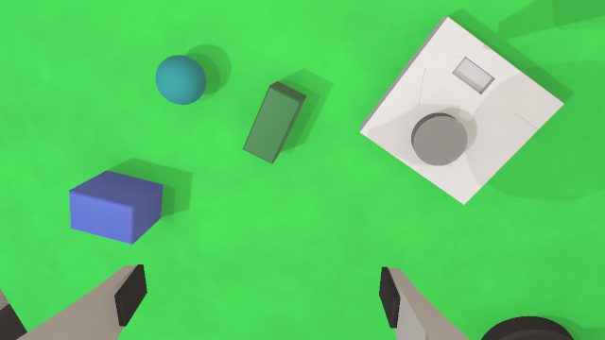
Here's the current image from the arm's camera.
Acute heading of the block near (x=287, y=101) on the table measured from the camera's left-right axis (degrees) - 65 degrees
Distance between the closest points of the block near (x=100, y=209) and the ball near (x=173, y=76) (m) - 0.091 m
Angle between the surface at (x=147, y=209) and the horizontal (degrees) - 90 degrees
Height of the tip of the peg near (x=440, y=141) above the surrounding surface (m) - 0.013 m
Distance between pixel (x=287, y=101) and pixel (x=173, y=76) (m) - 0.090 m
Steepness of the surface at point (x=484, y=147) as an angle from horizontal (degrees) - 0 degrees
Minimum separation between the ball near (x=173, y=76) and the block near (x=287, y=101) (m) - 0.050 m
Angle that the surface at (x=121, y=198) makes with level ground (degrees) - 89 degrees
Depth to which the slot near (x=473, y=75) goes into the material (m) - 0.007 m
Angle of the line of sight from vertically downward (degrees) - 22 degrees
